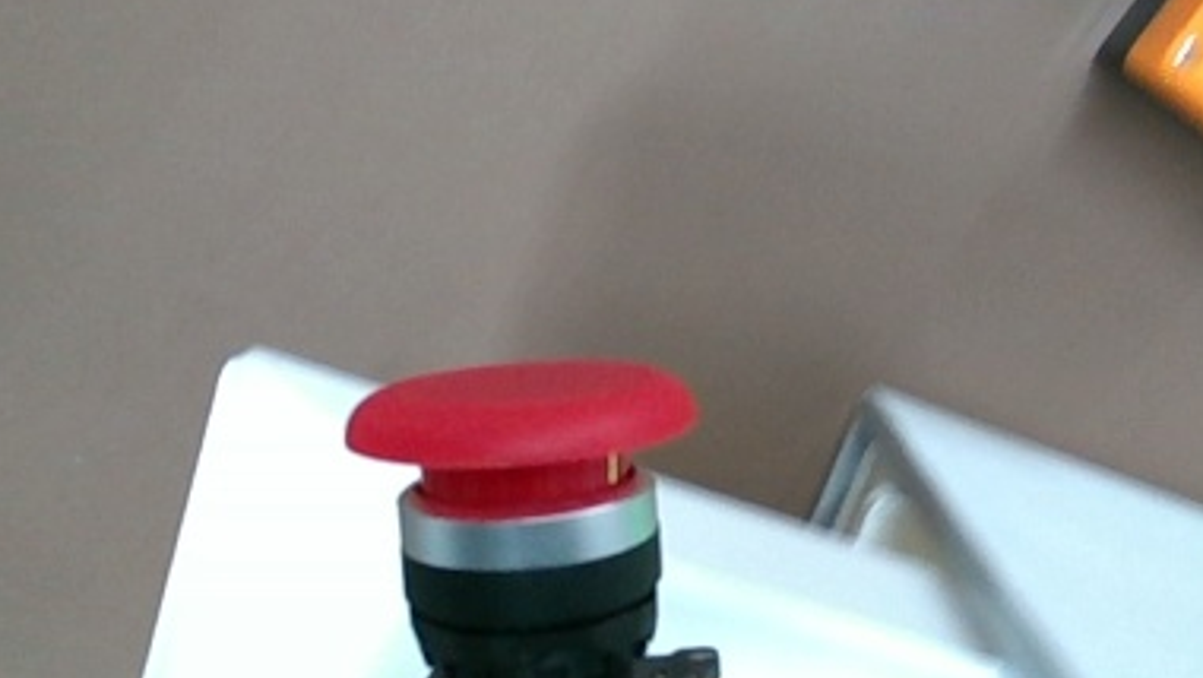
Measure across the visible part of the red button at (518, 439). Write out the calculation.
Real span ≈ 3.9 cm
Endpoints: (359, 452), (688, 426)
Apparent span = √((688 − 359)² + (452 − 426)²) = 330 px
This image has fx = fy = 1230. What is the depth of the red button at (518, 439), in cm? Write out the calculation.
Depth = focal length × real span ÷ apparent span = 1230 × 3.9 ÷ 330 = 14.5 cm
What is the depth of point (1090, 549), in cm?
32.4
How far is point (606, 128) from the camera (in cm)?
43.3
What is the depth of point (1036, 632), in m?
0.245
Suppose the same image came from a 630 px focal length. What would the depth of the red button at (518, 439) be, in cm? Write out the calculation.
Depth = focal length × real span ÷ apparent span = 630 × 3.9 ÷ 330 = 7.4 cm
